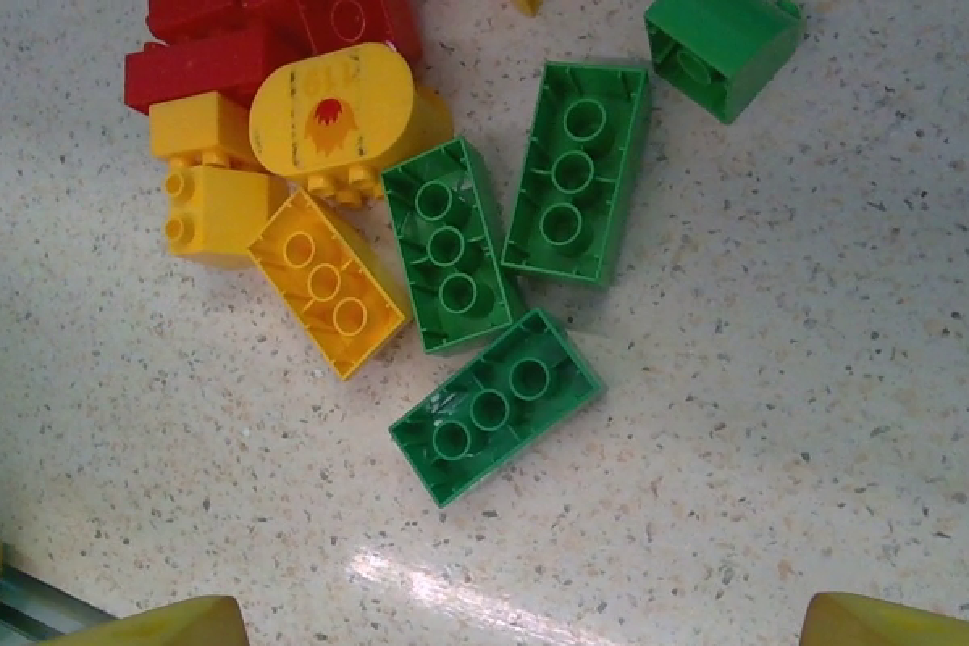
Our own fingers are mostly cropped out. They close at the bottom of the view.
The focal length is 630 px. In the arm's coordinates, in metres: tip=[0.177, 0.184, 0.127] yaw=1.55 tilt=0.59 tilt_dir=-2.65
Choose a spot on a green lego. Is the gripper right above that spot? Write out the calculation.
Green lego: pixel (721, 49)
Spot straight below the gripper: (634, 518)
Gap right in the image ≈ 0.030 m
Gap up in the image ≈ 0.131 m
Image right, in the arm's axes = (cos(yaw), sin(yaw)) = (cos(1.55), sin(1.55)) = (0.021, 1.000)
Image up, in the arm's axes = (-sin(yaw), cos(yaw)) = (-1.000, 0.021)
Move = gap right × image right + gap up × image up = 0.030 × (0.021, 1.000) + 0.131 × (-1.000, 0.021) = (-0.130, 0.033) m
Target = tip + move = (0.177, 0.184) + (-0.130, 0.033) = (0.047, 0.217) m
Distance to move = √((-0.130)² + 0.033²) = 0.134 m
Lined up (within 0.02 m)? 0.134 ≥ 0.02, so no
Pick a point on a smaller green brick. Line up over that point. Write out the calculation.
Smaller green brick: pixel (443, 209)
Spot straight below the gripper: (634, 518)
Gap right in the image ≈ -0.060 m
Gap up in the image ≈ 0.104 m
Image right, in the arm's axes = (cos(yaw), sin(yaw)) = (cos(1.55), sin(1.55)) = (0.021, 1.000)
Image up, in the arm's axes = (-sin(yaw), cos(yaw)) = (-1.000, 0.021)
Move = gap right × image right + gap up × image up = -0.060 × (0.021, 1.000) + 0.104 × (-1.000, 0.021) = (-0.105, -0.058) m
Target = tip + move = (0.177, 0.184) + (-0.105, -0.058) = (0.072, 0.126) m
Distance to move = √((-0.105)² + (-0.058)²) = 0.120 m
Lined up to begin with (within 0.02 m)? 0.120 ≥ 0.02, so no
